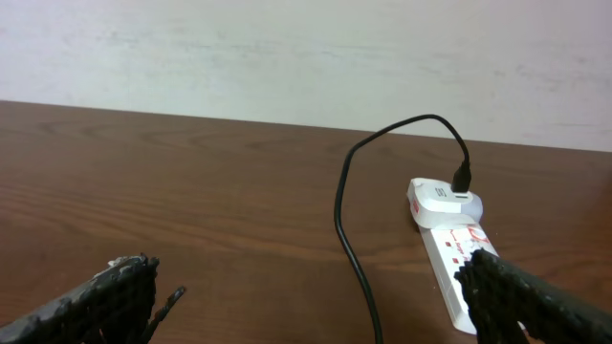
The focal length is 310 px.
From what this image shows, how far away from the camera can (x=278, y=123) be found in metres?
0.627

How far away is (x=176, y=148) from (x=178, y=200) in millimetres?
148

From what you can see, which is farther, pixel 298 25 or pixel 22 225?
pixel 298 25

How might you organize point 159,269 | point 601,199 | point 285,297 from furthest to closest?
point 601,199 → point 159,269 → point 285,297

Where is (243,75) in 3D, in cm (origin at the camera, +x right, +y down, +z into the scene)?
(-11.3, -17.9, 58.6)

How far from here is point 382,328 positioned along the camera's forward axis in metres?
0.259

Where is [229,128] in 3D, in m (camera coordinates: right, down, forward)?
(-0.141, -0.080, 0.593)

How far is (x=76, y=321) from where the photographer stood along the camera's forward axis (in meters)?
0.064

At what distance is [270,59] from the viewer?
0.566m

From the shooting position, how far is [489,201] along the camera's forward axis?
427 millimetres

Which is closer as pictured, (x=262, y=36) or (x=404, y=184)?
(x=404, y=184)

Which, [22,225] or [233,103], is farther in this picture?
[233,103]

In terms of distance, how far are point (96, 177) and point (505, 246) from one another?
1.761 feet

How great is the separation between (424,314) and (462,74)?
1.465ft

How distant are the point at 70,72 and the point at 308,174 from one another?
0.533m

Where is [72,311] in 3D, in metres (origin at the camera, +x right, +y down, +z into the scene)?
(-0.049, 0.030, 0.065)

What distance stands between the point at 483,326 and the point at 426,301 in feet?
0.717

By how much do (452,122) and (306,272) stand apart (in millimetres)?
452

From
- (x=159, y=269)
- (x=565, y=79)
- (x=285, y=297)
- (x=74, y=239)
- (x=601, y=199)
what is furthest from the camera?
(x=565, y=79)

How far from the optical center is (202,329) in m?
0.253

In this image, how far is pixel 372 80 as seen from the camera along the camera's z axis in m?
0.570

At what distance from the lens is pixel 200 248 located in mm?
328

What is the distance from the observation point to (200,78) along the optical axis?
0.597 meters
